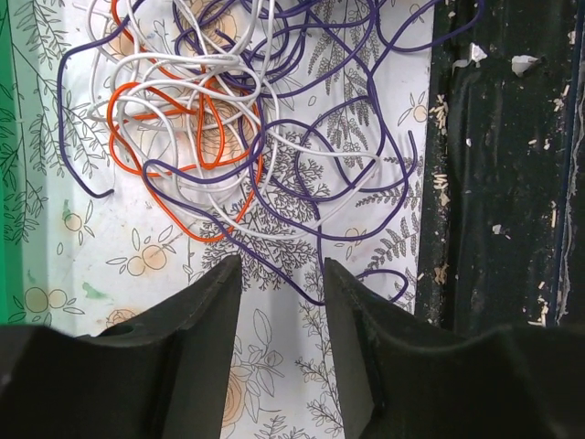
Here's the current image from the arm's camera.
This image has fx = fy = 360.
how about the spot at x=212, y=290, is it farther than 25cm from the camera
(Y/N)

N

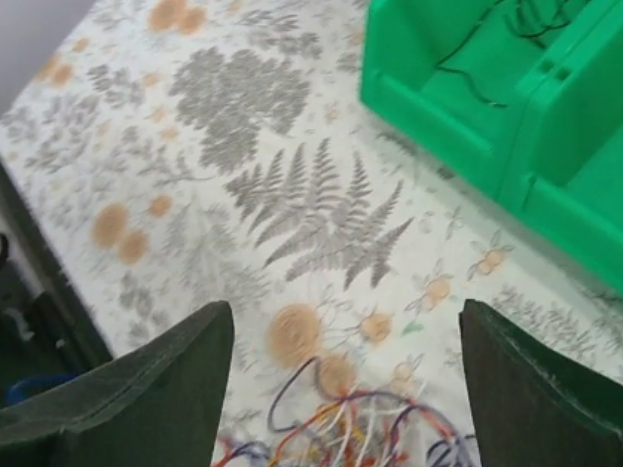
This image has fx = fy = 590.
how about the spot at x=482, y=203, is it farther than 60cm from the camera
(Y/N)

N

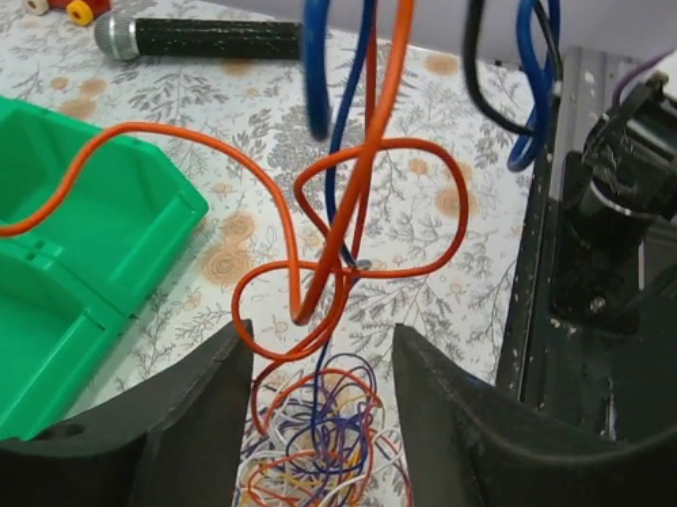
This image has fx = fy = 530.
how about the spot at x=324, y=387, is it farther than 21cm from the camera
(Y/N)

Y

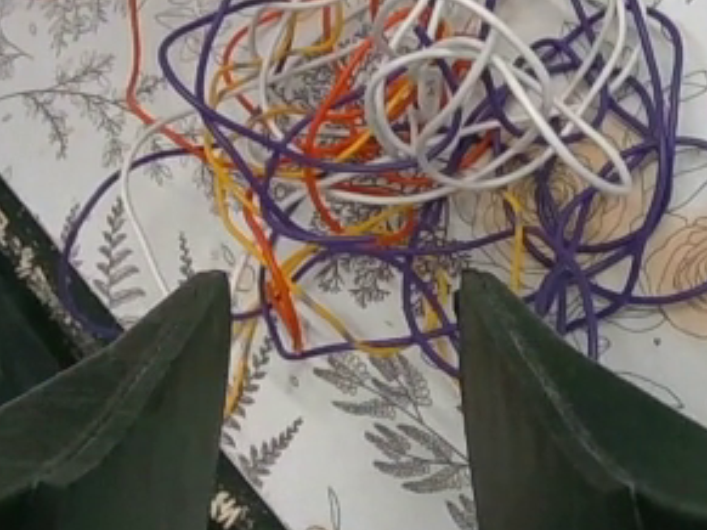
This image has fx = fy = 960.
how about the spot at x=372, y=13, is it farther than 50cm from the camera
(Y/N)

N

